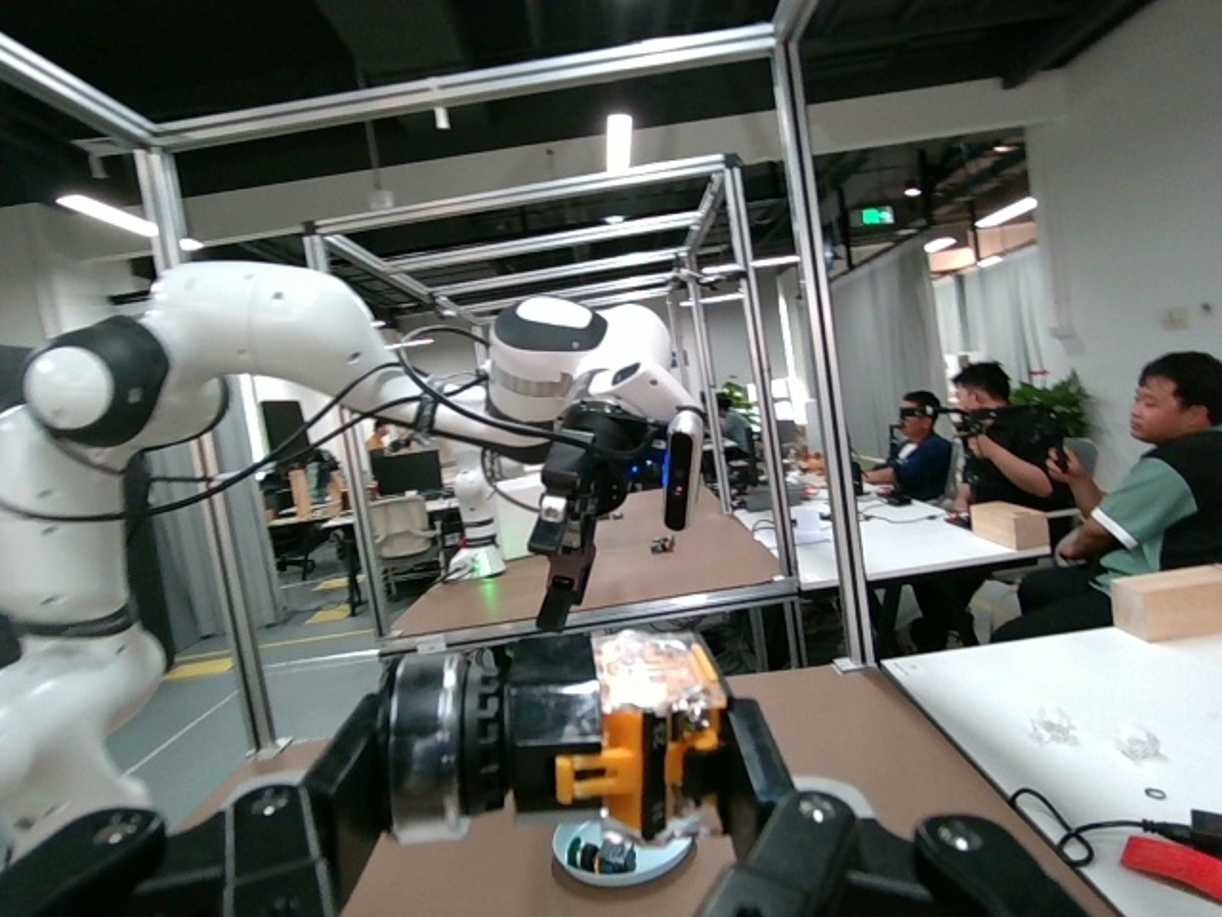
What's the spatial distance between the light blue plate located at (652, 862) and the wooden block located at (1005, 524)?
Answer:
167.3 cm.
